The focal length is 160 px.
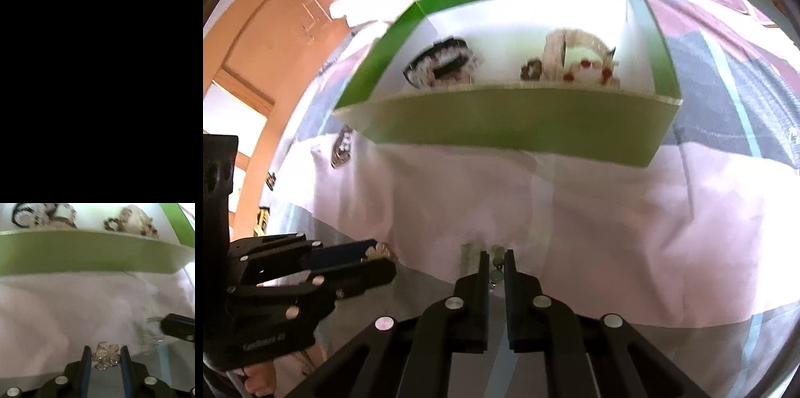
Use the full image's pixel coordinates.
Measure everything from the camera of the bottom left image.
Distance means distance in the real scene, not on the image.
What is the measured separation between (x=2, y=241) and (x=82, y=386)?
122mm

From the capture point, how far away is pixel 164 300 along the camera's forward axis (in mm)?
216

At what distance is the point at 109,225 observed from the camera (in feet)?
0.751

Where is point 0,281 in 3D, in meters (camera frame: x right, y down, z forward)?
(-0.109, -0.023, 0.155)

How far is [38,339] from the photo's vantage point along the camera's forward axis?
150 mm

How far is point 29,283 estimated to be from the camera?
166 millimetres

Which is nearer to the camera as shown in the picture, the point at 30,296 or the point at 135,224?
the point at 30,296

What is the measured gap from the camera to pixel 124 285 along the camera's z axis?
203mm

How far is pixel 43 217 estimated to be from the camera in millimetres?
177

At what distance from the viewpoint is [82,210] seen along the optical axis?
230 mm

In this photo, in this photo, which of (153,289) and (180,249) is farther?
(153,289)

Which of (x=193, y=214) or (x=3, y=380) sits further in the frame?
(x=193, y=214)

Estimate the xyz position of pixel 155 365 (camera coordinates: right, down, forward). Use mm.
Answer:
(72, 81, 178)

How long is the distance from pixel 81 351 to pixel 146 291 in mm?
117

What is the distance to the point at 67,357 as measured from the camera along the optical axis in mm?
153

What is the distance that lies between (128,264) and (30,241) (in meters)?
0.120

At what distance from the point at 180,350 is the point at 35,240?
0.223 meters
